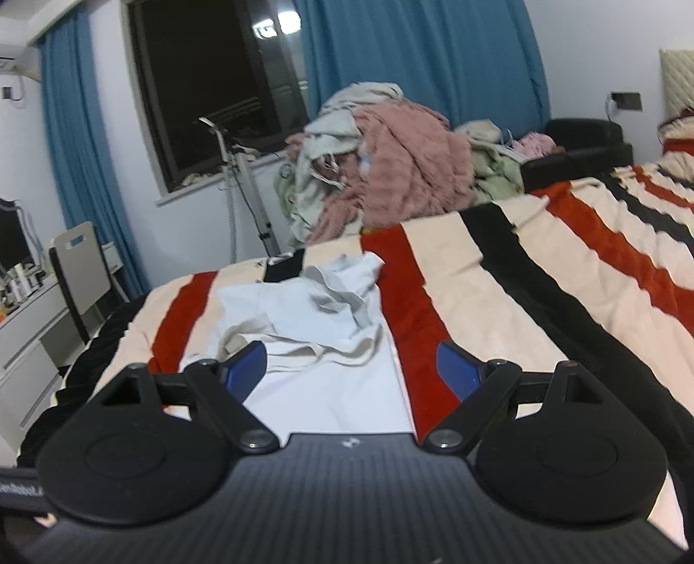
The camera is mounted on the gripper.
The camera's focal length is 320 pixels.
Depth to the white cotton garment at (330, 347), please.
=> Approximately 36.0 cm.
Tell me how far into the scene the point at (302, 316) sits, measured from the camera.
=> Approximately 45.3 cm.
Need the farther of the point at (468, 89) and the point at (583, 346) from the camera.
=> The point at (468, 89).
